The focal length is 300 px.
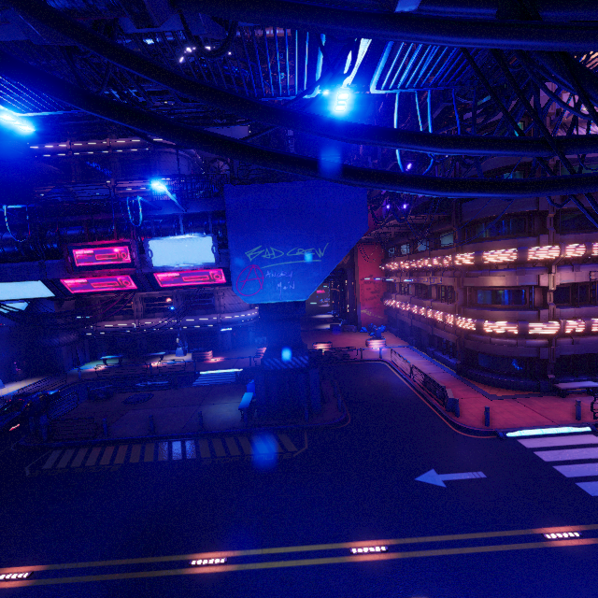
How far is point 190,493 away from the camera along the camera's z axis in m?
12.6

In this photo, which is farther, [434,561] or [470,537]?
[470,537]

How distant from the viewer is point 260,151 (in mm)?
2172

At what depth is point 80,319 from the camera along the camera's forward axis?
36.6 metres

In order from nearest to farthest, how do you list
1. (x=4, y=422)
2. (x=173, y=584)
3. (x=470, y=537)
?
(x=173, y=584) → (x=470, y=537) → (x=4, y=422)

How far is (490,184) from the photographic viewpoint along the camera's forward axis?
2211 mm

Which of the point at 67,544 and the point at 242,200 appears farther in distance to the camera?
the point at 242,200

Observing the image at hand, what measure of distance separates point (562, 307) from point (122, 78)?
32.2 metres

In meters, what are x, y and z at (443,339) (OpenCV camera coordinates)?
(13.33, 3.75, 27.61)

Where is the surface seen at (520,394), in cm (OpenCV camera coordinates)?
(1437, 620, 1936)

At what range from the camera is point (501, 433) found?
15219mm

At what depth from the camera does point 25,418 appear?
65.5 ft

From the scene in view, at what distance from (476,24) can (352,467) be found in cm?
1508

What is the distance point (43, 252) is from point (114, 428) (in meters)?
11.0

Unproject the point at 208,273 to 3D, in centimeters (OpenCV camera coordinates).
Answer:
(-491, -140, 1628)

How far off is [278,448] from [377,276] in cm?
3180

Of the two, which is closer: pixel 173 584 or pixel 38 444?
pixel 173 584

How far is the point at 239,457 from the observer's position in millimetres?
14992

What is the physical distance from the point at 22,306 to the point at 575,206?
48.5m

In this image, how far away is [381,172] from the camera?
86.7 inches

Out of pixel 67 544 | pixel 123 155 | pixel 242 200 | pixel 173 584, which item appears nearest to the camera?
pixel 173 584

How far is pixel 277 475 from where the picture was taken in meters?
13.5

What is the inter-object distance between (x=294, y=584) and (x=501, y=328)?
18458 millimetres
